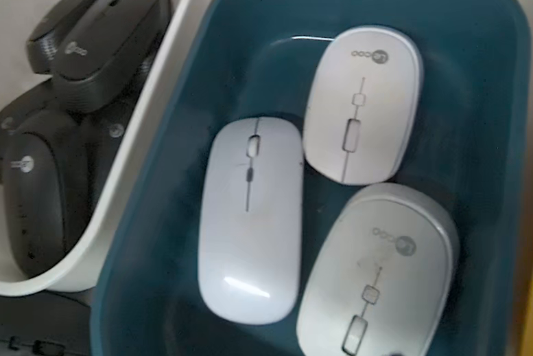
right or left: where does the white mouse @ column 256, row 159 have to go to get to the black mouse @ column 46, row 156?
Left

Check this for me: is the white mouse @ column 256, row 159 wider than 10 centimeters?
No

